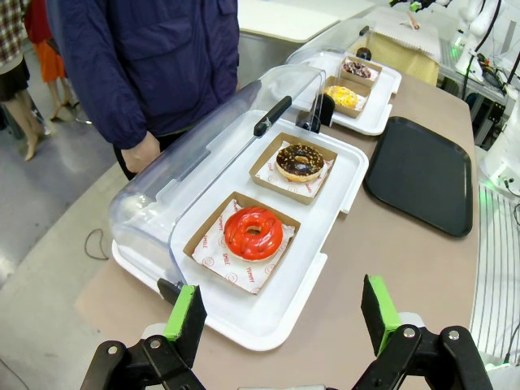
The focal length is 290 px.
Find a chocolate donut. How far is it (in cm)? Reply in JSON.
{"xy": [301, 162], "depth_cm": 56.5}
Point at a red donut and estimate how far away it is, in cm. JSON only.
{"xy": [253, 233], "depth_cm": 46.3}
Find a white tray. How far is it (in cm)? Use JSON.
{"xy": [258, 321], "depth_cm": 39.7}
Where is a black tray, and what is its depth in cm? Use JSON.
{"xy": [419, 171], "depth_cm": 61.8}
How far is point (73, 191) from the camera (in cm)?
166.0
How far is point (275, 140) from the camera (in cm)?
59.9
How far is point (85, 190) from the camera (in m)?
1.674
